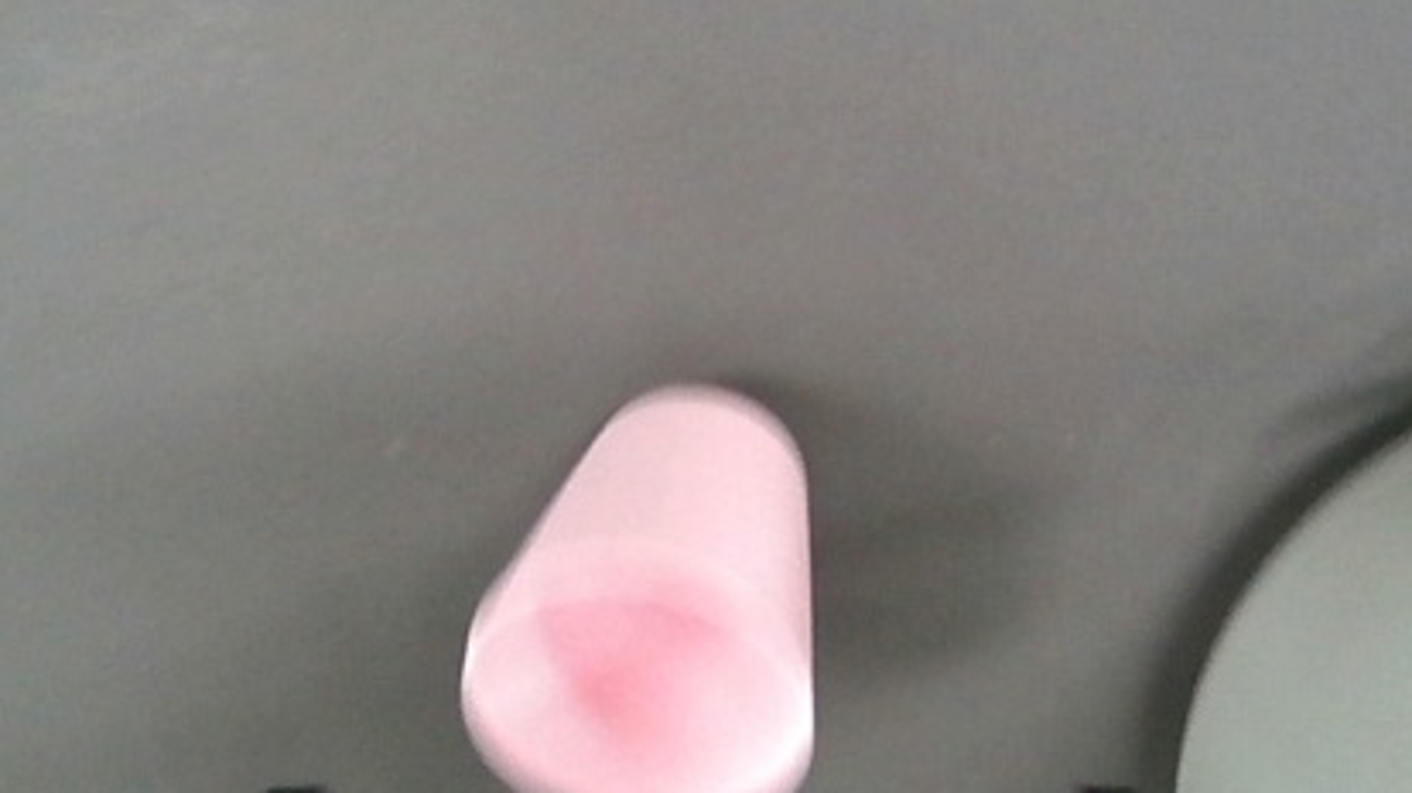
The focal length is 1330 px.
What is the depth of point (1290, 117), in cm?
32.4
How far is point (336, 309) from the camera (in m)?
0.343
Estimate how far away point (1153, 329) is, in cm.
34.0
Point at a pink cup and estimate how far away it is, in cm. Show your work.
Pixel: (654, 555)
Edges: (476, 613), (808, 613)
Span in pixels = 808 − 476 = 332 px
Actual span ≈ 5.9 cm
Distance from the camera = focal length × actual span / span in pixels = 1330 × 5.9 / 332 = 23.6 cm
